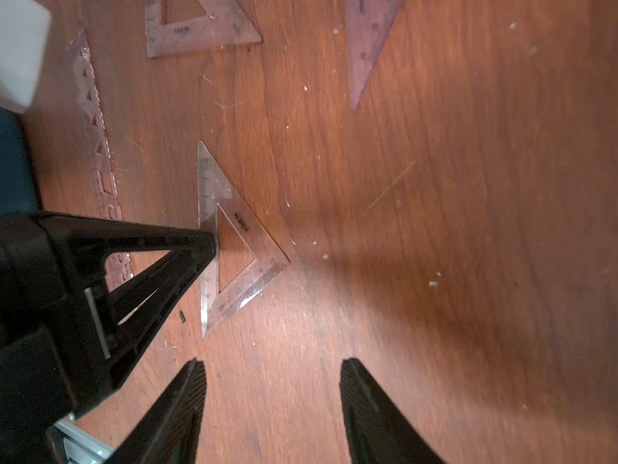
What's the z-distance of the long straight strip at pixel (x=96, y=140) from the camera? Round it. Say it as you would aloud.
eighteen centimetres
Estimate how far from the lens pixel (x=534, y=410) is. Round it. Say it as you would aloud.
ten centimetres
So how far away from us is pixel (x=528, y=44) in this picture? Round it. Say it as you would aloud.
nine centimetres
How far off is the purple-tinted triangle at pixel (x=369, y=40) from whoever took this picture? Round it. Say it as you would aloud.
ten centimetres
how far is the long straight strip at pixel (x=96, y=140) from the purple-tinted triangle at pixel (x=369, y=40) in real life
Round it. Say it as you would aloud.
twenty centimetres
